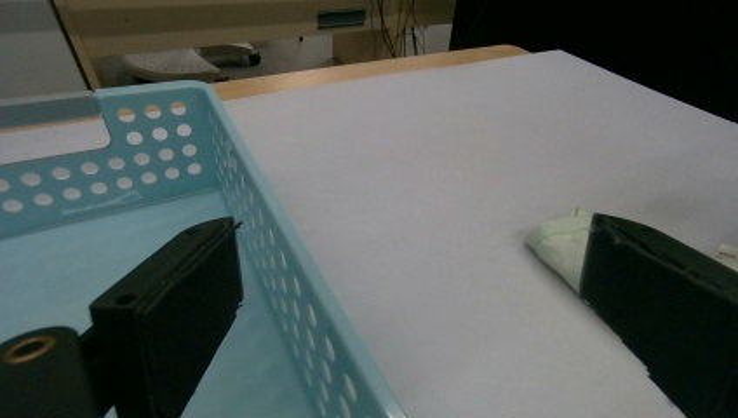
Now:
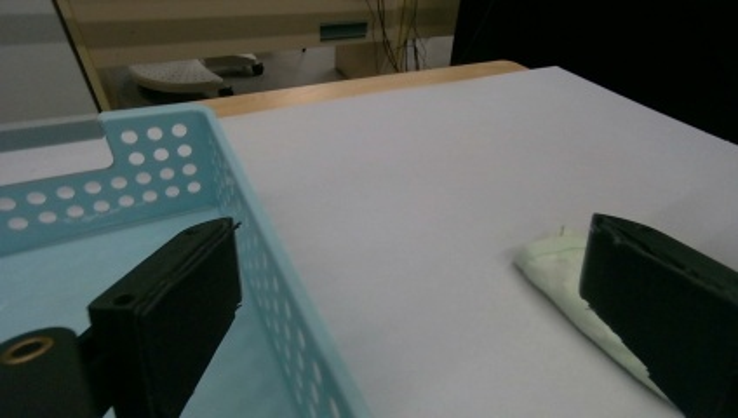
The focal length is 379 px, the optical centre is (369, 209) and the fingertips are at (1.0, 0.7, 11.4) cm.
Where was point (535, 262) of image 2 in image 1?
[550, 241]
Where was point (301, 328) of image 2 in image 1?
[314, 307]
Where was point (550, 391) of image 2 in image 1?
[567, 373]
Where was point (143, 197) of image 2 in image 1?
[142, 179]
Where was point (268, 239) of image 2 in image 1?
[277, 216]
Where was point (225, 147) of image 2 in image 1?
[228, 126]
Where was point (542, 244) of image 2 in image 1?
[556, 223]
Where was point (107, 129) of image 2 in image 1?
[102, 107]
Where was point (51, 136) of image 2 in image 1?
[44, 113]
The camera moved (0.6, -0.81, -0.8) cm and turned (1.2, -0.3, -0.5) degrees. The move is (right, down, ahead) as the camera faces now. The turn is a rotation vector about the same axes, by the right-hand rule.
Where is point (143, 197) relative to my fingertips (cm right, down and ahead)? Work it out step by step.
Match in image 1: (142, 179)
Lens distortion: small
Corrected for the turn = (142, 179) rotated by (-1.2, 0.3, 0.5) degrees = (145, 185)
Disparity in y = 185 - 197 = -12 px
Pixels from centre = 185 - 209 = -24 px
Depth = (focal length * move down - pixels from centre * move ahead) / disparity = (379 * (-0.81) - (-24) * (-0.8)) / (-12) = (-306.99 - 19.2) / (-12) = -326.19 / (-12) = 27.2 cm
Right of the camera ~ -16.4 cm
Down from the camera ~ -0.8 cm
Offset = (right, down, depth) - fingertips = (-16.4, -0.8, 27.2) - (1.0, 0.7, 11.4) = (-17.4, -1.5, 15.8) cm
Would the fingertips close on that exact spot? no
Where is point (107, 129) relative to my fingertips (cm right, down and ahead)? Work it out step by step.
Match in image 1: (102, 107)
Lens distortion: small, but the shift is too small to rely on once the turn is undone
Depth by eye ~ 23.6 cm
Right of the camera ~ -16.5 cm
Down from the camera ~ -5.0 cm
Offset = (right, down, depth) - fingertips = (-16.5, -5.0, 23.6) - (1.0, 0.7, 11.4) = (-17.5, -5.7, 12.2) cm
Would the fingertips close on that exact spot? no
